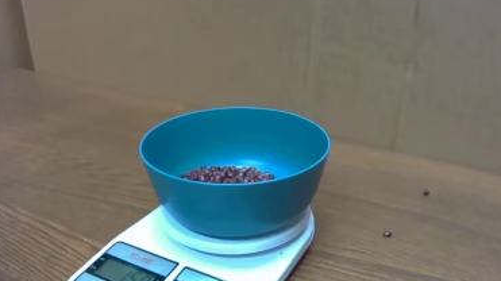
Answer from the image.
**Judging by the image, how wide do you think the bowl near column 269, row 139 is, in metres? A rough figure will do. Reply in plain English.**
Width-wise, the bowl near column 269, row 139 comes in at 0.14 metres.

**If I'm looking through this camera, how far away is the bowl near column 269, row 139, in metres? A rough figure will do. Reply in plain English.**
The camera is separated from the bowl near column 269, row 139 by 0.47 metres.

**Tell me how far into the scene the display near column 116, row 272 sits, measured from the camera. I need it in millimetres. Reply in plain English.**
In camera coordinates, the display near column 116, row 272 has a depth of 363 millimetres.

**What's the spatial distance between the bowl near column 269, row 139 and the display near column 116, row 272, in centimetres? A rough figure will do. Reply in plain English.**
In the real scene, the bowl near column 269, row 139 and the display near column 116, row 272 are separated by 20 centimetres, point to point.

